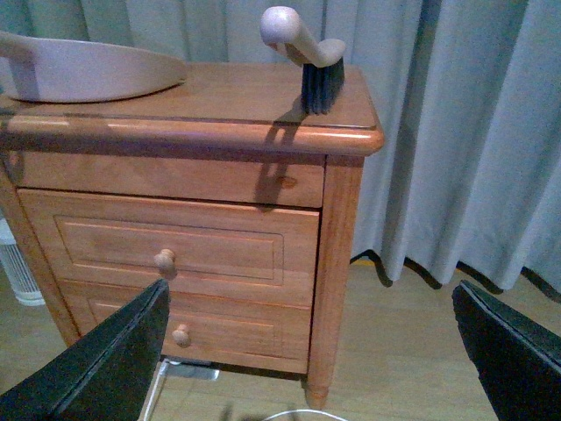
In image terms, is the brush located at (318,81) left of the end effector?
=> no
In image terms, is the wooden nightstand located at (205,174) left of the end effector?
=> yes
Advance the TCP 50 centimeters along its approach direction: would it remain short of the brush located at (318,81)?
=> no
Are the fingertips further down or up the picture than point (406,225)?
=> down
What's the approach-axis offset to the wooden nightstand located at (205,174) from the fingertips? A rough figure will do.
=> 0.26 meters
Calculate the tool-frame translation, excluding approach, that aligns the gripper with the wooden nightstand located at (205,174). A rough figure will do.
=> left by 0.09 meters / down by 0.08 meters
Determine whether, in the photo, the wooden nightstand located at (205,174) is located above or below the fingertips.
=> above
